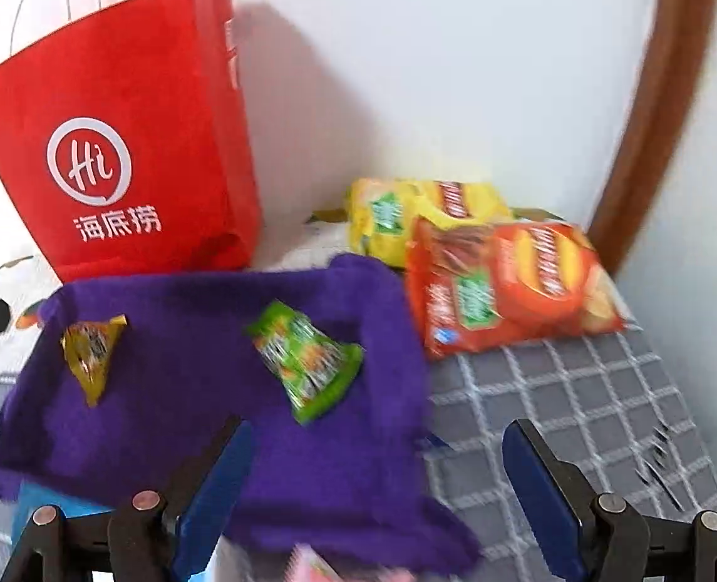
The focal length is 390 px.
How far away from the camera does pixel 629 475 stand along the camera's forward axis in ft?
0.70

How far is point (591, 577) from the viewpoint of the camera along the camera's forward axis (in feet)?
0.15

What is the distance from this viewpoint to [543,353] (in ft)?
0.97

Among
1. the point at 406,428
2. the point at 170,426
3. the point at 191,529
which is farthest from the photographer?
the point at 170,426

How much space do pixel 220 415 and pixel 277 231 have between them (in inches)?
8.76

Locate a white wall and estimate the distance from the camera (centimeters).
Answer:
[434,52], 33.0 centimeters

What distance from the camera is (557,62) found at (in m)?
0.34

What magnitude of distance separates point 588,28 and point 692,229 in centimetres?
27.0

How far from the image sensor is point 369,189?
14.69 inches

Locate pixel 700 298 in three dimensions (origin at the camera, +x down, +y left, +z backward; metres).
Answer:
(-0.002, -0.416, -0.334)

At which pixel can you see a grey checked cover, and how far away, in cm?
(559, 396), 26.9 cm

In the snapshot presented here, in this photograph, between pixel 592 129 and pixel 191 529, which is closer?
pixel 191 529

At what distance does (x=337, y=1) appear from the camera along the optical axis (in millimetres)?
285

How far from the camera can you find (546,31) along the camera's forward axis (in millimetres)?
308

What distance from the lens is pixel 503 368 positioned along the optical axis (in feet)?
0.94

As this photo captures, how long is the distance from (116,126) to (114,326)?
0.570 feet

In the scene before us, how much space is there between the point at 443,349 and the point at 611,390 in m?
0.16

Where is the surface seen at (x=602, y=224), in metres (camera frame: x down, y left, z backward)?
(-0.105, -0.356, -0.480)

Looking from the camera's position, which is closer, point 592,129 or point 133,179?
point 133,179
